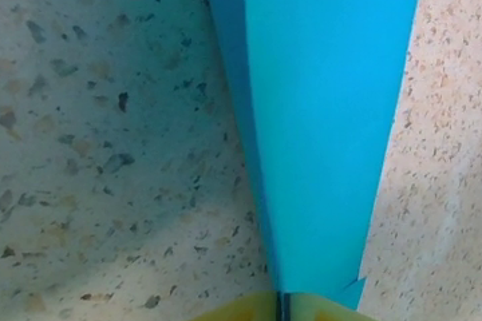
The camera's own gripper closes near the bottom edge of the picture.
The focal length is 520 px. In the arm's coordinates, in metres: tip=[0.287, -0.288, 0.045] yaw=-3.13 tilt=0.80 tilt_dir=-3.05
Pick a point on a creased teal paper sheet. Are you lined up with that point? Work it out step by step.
Creased teal paper sheet: pixel (313, 19)
Going straight down, the gripper lands at: (173, 240)
Offset right in the image ≈ 0.037 m
Offset up in the image ≈ 0.044 m
Image right, in the arm's axes = (cos(yaw), sin(yaw)) = (cos(-3.13), sin(-3.13)) = (-1.000, -0.012)
Image up, in the arm's axes = (-sin(yaw), cos(yaw)) = (0.012, -1.000)
Move = offset right × image right + offset up × image up = 0.037 × (-1.000, -0.012) + 0.044 × (0.012, -1.000) = (-0.036, -0.044) m
Goal = tip + move = (0.287, -0.288) + (-0.036, -0.044) = (0.251, -0.332) m
Distance to move = √((-0.036)² + (-0.044)²) = 0.057 m
Lined up (within 0.02 m)? 0.057 ≥ 0.02, so no
